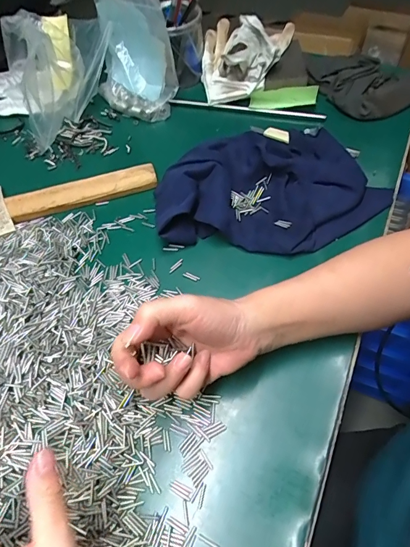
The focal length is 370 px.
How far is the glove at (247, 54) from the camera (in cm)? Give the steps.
Opposite edges: (204, 37), (293, 36)
Physical span: about 13.5 cm
Span in pixels = sqrt((293 - 204)^2 + (37 - 36)^2) = 89 px
Distance = focal length * physical span / span in pixels = 370 * 13.5 / 89 = 56.1 cm
